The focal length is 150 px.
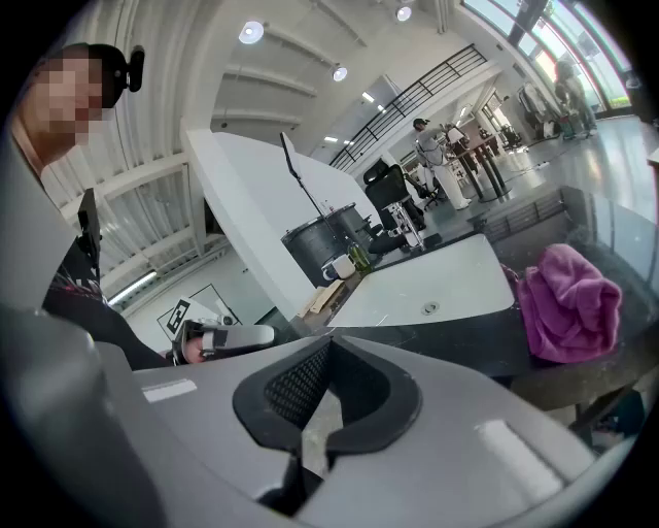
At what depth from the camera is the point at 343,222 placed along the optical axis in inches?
83.99

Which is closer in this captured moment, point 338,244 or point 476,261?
point 476,261

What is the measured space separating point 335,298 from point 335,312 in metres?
0.114

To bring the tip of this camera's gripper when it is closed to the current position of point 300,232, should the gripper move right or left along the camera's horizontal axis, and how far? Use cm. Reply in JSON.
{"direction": "left", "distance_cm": 29.6}

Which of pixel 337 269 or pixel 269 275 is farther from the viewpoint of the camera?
pixel 269 275

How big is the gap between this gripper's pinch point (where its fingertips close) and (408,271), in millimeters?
422

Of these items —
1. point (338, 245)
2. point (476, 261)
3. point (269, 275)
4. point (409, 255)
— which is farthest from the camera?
point (338, 245)

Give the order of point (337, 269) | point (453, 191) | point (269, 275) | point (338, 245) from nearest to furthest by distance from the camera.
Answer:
point (337, 269) → point (269, 275) → point (338, 245) → point (453, 191)

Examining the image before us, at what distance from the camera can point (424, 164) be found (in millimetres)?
2096

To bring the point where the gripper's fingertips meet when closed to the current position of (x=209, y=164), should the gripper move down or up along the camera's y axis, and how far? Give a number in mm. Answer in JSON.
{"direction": "up", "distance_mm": 841}

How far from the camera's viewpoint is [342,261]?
2.385 feet

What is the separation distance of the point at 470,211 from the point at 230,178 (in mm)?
2925

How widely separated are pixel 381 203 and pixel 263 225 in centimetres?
126.1

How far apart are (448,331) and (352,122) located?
6461 millimetres

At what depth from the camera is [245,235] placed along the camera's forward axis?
100.6 cm

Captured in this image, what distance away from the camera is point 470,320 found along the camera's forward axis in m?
0.163

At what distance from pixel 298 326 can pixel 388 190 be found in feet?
5.126

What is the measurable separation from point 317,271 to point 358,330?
1242mm

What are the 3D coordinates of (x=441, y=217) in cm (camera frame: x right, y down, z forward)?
(198.2, -78.2, 240.1)

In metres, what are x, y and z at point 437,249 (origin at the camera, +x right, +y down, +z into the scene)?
(0.334, -0.036, 0.433)

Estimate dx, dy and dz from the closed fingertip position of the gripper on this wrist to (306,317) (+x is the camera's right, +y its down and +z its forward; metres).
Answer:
(-0.089, 0.167, 0.472)

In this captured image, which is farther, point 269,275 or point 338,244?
point 338,244

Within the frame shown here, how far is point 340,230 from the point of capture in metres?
2.200

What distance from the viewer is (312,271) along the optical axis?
5.113 ft

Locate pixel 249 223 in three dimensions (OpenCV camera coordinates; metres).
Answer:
(-0.599, -0.274, 1.049)

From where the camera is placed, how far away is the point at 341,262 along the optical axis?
72.7 cm

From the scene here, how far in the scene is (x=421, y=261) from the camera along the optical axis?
447mm
